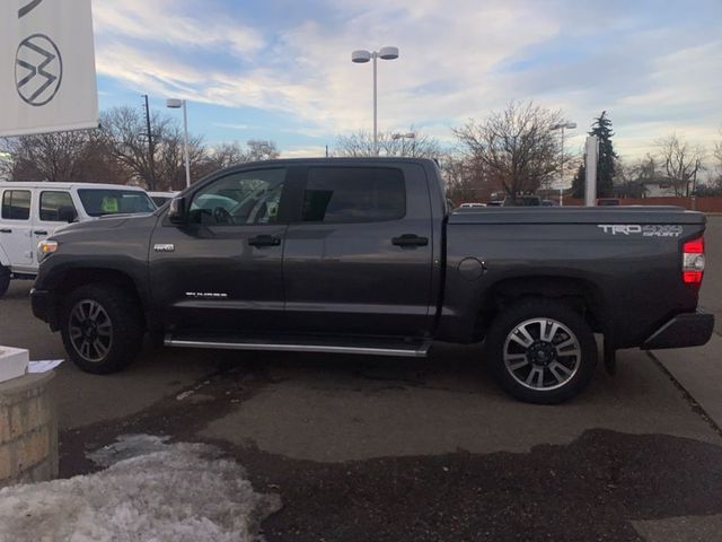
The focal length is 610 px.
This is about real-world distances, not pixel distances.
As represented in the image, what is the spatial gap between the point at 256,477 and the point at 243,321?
188 centimetres

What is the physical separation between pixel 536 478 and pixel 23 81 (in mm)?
3874

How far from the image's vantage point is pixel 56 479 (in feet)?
10.9

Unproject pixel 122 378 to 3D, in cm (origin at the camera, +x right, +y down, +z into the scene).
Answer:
(-215, 97, 550)

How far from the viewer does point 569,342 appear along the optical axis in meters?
4.70

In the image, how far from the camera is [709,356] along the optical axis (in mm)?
6297

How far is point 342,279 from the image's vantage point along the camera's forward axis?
4.96m

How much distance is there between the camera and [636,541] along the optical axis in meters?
2.94

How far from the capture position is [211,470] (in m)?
3.61

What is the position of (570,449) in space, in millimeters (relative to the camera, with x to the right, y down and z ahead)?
(1373, 1173, 4000)

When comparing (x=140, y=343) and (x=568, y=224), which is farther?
(x=140, y=343)

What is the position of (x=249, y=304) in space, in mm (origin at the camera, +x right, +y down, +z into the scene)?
(-943, 282, 5172)

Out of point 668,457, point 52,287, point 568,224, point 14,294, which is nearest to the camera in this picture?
point 668,457

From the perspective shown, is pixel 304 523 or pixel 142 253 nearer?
pixel 304 523

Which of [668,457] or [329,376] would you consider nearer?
[668,457]

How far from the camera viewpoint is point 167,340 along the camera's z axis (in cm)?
533

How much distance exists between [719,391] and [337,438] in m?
3.36

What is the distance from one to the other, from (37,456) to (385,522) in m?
1.81

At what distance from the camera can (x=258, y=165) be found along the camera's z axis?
5289 mm

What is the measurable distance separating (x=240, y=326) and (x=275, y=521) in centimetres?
241

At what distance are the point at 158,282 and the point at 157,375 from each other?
926 millimetres

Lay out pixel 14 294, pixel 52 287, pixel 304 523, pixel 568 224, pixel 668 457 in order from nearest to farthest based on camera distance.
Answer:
pixel 304 523 < pixel 668 457 < pixel 568 224 < pixel 52 287 < pixel 14 294

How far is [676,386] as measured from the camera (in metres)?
5.34
